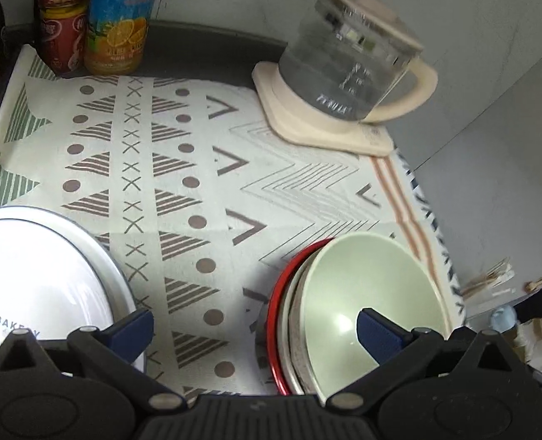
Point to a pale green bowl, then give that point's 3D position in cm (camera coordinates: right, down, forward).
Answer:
[368, 288], at (8.4, 5.8, 25.4)

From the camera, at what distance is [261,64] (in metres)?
0.419

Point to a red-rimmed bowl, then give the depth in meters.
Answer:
(275, 313), 0.186 meters

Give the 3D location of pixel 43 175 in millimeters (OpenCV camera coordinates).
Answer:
(-212, -45, 232)

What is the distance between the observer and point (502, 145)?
0.743m

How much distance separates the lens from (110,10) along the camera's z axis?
9.45 inches

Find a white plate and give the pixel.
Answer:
(10,288)

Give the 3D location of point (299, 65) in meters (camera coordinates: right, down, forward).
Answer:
(0.036, -0.187, 0.341)

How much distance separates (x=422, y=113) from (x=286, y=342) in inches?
30.82

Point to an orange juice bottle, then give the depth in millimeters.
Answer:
(120, 18), 253 millimeters

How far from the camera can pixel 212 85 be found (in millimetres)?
374

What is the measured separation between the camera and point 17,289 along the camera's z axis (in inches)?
6.84

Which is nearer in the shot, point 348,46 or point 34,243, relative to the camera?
point 34,243

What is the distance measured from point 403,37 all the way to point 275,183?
0.726ft

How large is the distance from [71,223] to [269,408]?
0.643 ft

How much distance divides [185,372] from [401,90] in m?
0.480

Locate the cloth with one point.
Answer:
(176, 167)

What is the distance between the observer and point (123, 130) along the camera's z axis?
293 millimetres

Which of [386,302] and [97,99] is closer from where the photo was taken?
[386,302]

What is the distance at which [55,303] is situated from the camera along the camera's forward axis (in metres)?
0.185

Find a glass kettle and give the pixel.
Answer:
[347, 68]

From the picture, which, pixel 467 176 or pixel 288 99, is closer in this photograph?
pixel 288 99

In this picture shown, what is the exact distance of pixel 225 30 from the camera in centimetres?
39.8
